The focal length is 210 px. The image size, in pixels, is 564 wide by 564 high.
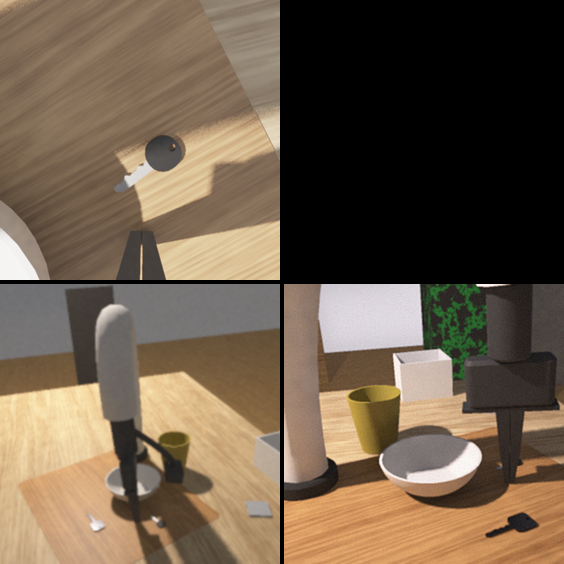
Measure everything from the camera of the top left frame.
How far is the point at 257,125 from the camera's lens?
0.111 m

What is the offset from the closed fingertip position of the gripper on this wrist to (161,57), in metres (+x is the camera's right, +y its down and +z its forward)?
(0.010, -0.098, -0.016)

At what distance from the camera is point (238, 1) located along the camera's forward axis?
0.100m

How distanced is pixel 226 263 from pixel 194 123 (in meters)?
0.088

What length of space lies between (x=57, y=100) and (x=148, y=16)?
0.201ft

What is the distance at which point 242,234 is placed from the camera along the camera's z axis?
0.122 m

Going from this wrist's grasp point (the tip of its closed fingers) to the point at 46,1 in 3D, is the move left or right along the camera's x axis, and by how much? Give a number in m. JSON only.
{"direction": "left", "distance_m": 0.045}

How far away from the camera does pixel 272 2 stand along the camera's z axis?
10.1 centimetres

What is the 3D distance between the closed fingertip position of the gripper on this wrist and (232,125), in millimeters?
81

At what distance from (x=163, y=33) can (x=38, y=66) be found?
64 mm

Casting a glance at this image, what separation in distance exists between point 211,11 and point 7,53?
0.335 ft

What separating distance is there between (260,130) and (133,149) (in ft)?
0.227

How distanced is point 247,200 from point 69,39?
0.129 m

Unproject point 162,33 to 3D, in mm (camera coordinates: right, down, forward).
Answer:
(11, -52, 101)

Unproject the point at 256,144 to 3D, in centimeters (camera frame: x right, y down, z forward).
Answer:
(6.3, 0.3, 11.2)

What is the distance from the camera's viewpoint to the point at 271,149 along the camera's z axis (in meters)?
0.113

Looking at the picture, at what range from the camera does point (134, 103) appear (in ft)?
0.350

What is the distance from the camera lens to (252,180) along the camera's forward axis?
0.116m

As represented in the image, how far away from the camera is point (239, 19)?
0.334ft

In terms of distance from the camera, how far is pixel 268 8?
10.1cm

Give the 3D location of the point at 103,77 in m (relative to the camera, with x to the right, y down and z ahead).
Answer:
(-0.019, -0.032, 0.104)
